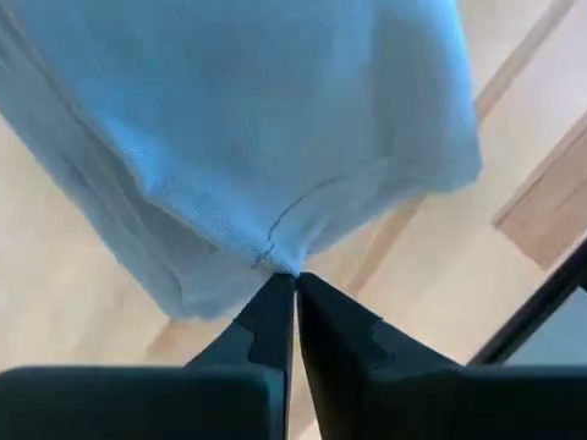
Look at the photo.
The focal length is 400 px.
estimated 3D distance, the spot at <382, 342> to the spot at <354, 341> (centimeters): 0.5
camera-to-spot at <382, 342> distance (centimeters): 6.7
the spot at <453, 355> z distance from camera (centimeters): 19.6
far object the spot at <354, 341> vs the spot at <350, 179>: spot at <350, 179>
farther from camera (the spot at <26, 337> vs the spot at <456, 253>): spot at <456, 253>
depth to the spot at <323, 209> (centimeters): 14.2
